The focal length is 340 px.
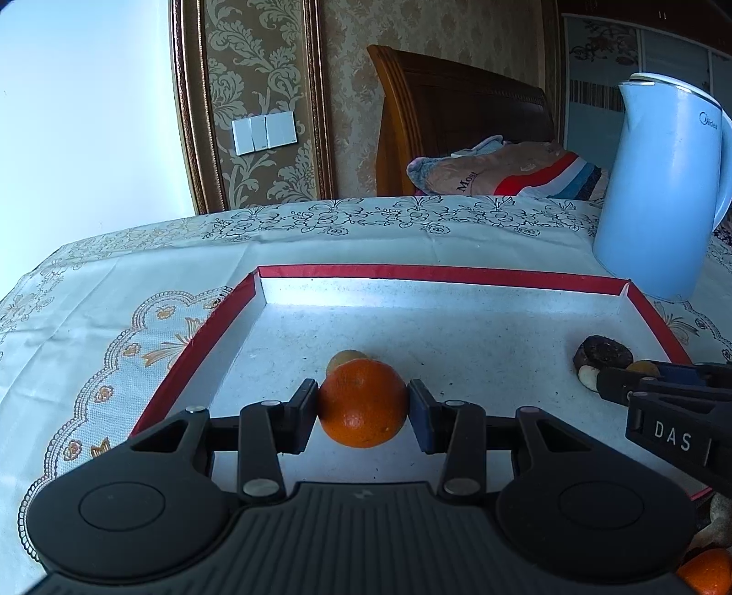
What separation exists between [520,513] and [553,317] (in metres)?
0.230

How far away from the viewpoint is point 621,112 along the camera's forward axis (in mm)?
2171

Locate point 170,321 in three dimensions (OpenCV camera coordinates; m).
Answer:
(-0.169, 0.015, 0.269)

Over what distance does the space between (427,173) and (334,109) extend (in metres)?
0.350

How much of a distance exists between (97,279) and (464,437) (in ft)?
1.520

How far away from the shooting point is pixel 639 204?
25.2 cm

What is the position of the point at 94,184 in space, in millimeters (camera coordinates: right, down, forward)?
(-603, -271, 563)

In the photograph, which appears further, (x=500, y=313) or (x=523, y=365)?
(x=500, y=313)

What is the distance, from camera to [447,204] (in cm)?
47.7

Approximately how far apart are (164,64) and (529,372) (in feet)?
2.788

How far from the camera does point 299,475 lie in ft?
0.509

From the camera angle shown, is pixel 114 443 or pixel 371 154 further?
pixel 371 154

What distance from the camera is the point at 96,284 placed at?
0.336 metres

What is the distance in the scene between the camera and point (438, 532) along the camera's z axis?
0.156 feet

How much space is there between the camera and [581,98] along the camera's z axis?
2.400 metres

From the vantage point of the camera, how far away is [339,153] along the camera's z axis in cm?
100.5

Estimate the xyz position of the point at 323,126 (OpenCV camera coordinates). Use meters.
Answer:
(-0.108, -0.502, 0.868)

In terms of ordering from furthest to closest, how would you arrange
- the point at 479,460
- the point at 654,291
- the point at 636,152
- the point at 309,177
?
the point at 309,177
the point at 654,291
the point at 636,152
the point at 479,460

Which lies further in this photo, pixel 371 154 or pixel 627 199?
pixel 371 154

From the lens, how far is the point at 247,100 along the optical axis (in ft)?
2.257

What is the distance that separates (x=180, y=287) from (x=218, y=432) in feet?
0.900

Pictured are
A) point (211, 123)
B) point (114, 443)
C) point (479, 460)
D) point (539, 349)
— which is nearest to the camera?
point (479, 460)

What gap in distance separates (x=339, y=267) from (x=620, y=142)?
1.103ft
